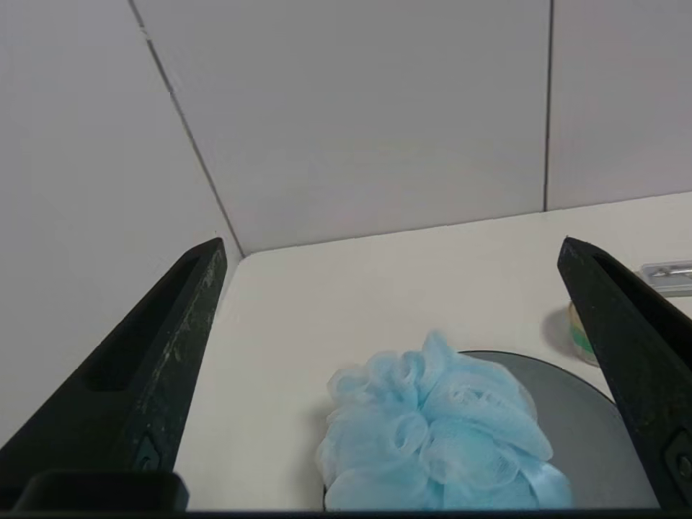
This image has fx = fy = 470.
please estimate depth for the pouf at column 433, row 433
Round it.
About 0.26 meters.
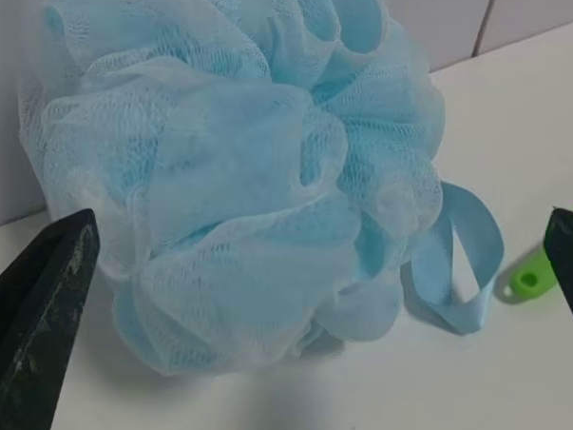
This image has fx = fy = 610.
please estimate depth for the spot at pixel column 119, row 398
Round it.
About 0.22 meters.
